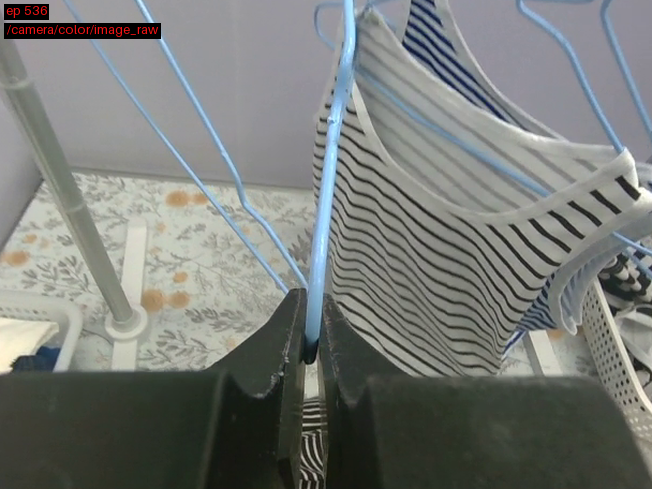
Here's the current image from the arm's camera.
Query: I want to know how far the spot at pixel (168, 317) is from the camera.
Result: 59.4 centimeters
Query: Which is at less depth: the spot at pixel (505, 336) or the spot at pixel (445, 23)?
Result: the spot at pixel (445, 23)
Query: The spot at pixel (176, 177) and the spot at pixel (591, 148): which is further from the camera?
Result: the spot at pixel (176, 177)
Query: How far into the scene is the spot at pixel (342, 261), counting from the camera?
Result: 56.5 centimeters
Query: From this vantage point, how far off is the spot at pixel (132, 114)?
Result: 68.1 centimeters
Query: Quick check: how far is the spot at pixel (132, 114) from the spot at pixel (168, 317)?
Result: 34.3 centimeters
